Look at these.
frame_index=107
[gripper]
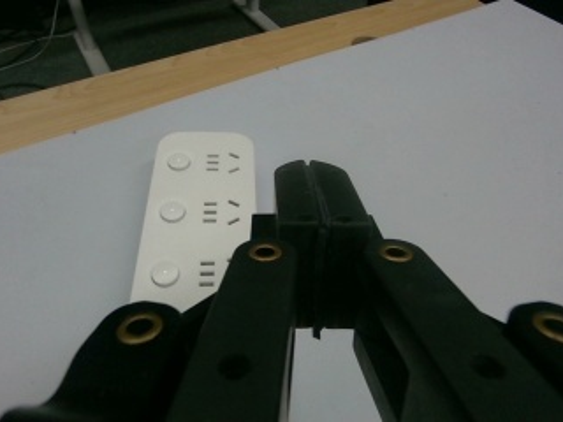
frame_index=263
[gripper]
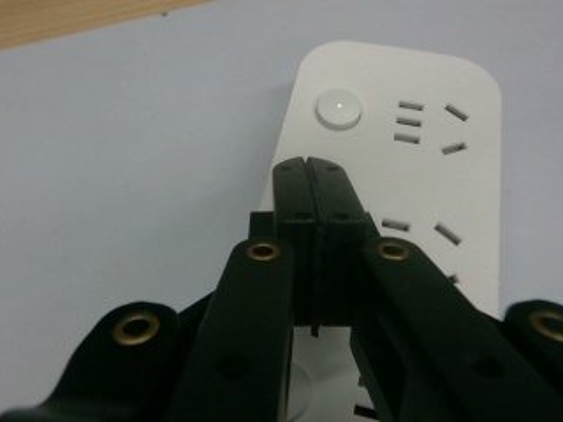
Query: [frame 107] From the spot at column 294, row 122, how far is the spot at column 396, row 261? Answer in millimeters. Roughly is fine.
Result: The distance separating the spot at column 294, row 122 and the spot at column 396, row 261 is roughly 281 mm.
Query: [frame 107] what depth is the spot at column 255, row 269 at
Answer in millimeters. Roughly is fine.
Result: As far as I can tell, the spot at column 255, row 269 is 72 mm from the camera.
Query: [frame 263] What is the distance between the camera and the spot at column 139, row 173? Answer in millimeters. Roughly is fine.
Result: Measured from the camera, the spot at column 139, row 173 is 153 mm away.
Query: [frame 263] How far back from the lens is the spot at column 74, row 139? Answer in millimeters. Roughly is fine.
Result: As far as I can tell, the spot at column 74, row 139 is 160 mm from the camera.
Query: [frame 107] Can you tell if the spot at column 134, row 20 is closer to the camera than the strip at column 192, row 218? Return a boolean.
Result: False
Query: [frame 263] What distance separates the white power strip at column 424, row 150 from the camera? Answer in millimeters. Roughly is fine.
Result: The white power strip at column 424, row 150 lies at roughly 116 mm from the camera.
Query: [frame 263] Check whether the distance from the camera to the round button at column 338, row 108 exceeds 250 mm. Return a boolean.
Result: False
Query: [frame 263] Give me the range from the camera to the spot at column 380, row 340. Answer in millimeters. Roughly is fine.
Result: The distance between the lens and the spot at column 380, row 340 is 69 mm.
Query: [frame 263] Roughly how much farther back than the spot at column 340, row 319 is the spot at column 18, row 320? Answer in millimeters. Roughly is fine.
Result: Subtracting the depth of the spot at column 340, row 319 from that of the spot at column 18, row 320 gives 46 mm.
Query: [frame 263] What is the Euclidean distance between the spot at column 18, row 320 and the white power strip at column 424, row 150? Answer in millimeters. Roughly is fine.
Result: In the real scene, the spot at column 18, row 320 and the white power strip at column 424, row 150 are separated by 147 mm, point to point.
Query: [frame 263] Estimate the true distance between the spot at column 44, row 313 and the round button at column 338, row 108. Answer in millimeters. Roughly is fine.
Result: Measured in 3D, the distance from the spot at column 44, row 313 to the round button at column 338, row 108 is 122 mm.
